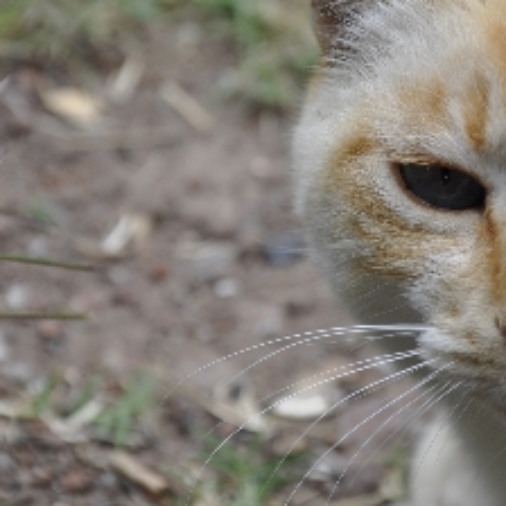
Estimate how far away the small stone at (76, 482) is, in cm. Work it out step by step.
Opposite edges: (60, 480), (93, 480)
Actual size ≈ 7.2 cm
Size in pixels = 93 − 60 = 33 px
Focal length ≈ 1330 px
Depth = focal length × actual size ÷ size in pixels = 1330 × 7.2 ÷ 33 = 290.2 cm
